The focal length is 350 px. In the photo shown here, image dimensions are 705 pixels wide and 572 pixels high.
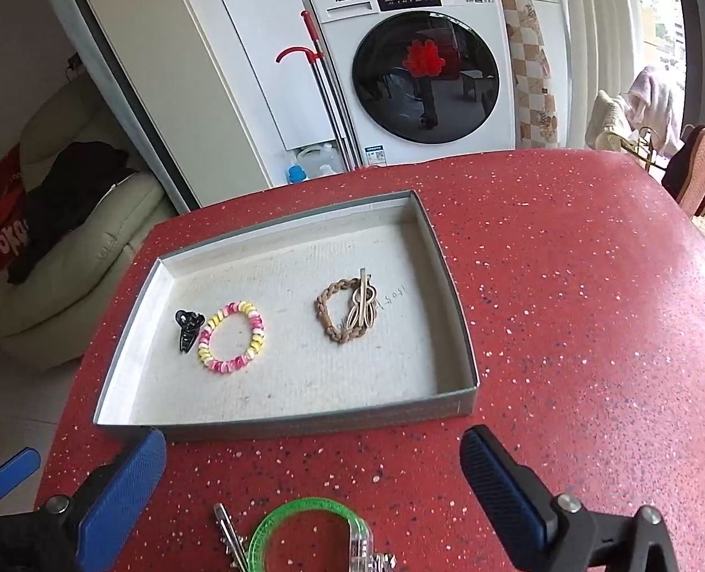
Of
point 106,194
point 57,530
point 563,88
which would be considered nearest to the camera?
point 57,530

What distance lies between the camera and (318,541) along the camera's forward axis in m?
0.16

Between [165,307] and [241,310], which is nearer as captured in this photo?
[241,310]

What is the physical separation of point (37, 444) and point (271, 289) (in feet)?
4.95

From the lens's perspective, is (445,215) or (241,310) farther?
(445,215)

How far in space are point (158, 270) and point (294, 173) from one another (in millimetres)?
917

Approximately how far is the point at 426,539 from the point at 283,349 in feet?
0.57

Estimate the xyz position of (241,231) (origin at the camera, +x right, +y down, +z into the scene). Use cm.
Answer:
(-11.2, -5.8, 34.2)

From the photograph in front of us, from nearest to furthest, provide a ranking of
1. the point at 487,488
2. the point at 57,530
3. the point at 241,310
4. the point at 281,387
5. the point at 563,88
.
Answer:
1. the point at 57,530
2. the point at 487,488
3. the point at 281,387
4. the point at 241,310
5. the point at 563,88

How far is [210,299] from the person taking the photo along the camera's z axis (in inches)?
12.90

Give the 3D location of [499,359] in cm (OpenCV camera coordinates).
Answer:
(10.2, 4.7, 22.2)

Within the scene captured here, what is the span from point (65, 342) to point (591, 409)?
4.575ft

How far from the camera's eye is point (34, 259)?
825 millimetres

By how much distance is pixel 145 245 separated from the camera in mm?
468

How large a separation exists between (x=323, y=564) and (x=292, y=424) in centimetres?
8.8

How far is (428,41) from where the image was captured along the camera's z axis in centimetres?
89.9

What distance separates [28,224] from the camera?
84.3 centimetres

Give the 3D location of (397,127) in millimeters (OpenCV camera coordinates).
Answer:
(167, -559, 1133)

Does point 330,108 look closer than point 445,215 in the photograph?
No

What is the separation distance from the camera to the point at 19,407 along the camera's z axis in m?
1.05

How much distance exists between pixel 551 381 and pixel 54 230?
1.31 m

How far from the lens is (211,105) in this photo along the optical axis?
0.81m

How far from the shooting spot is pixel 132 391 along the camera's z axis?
26.4 centimetres
